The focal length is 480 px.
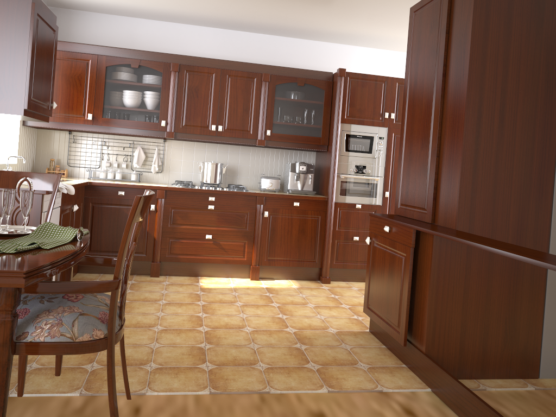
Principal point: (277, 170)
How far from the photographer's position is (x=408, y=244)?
105 inches

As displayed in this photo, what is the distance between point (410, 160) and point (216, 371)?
1.71 metres

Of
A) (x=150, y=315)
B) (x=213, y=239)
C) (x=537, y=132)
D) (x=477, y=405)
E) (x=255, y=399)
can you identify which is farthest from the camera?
(x=213, y=239)

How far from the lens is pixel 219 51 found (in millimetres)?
4957

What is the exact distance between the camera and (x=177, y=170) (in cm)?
490

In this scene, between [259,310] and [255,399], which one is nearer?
[255,399]

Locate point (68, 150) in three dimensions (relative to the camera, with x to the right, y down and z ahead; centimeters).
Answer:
(-204, -19, 467)

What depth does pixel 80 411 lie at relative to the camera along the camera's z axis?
77.6 inches

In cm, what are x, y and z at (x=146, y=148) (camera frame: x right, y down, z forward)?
(-132, -22, 484)

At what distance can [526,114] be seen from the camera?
2604 mm

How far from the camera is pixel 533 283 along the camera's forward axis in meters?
2.63

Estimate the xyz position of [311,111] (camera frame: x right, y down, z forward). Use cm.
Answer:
(33, -58, 468)

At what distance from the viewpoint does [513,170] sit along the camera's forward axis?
102 inches

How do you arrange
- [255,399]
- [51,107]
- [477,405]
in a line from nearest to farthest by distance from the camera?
[477,405], [255,399], [51,107]

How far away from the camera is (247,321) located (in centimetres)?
325

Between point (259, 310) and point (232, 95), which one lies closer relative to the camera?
point (259, 310)

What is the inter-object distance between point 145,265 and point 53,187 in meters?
2.07

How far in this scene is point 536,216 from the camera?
8.62 feet

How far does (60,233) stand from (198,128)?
2930 mm

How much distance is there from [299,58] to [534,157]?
9.76 feet

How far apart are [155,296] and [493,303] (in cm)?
238

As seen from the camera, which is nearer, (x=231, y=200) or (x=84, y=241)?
(x=84, y=241)

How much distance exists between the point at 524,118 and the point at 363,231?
231 centimetres
